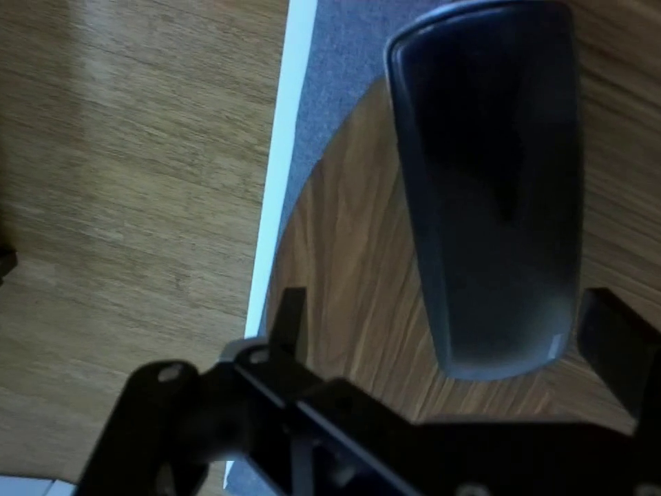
What's the spatial distance between pixel (322,303) and the table at (349,226) (mm)? Digits only. 51
Depth estimate for the table at (349,226), please. Measure in mm. Digits only. 235
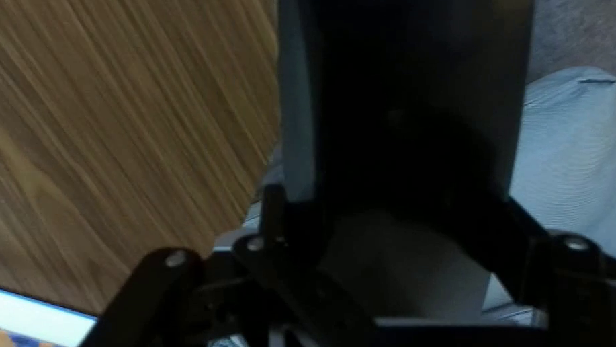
What's the spatial distance between the black case at (403,47) and pixel (468,309) (mm)? Digits only. 89
Depth estimate for pixel (27,280), please. Measure in mm. Digits only. 385
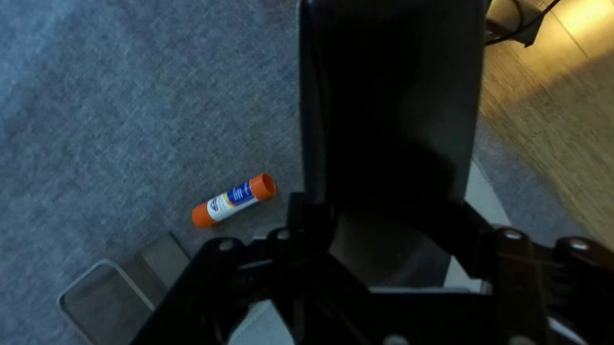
What's the spatial distance between the bed at (120,120) and pixel (508,158) (mm)? Digits only. 519
Depth estimate for the bed at (120,120), please. Measure in mm. Digits only. 422
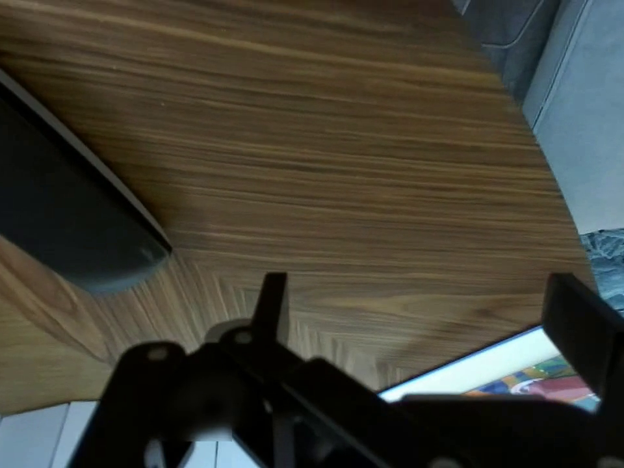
What's the spatial distance between the brown wood-grained bench at (331,163) and pixel (167,143) (mm)? Digits only. 85
Depth estimate for pixel (505,232), please. Measure in mm. Digits only. 303
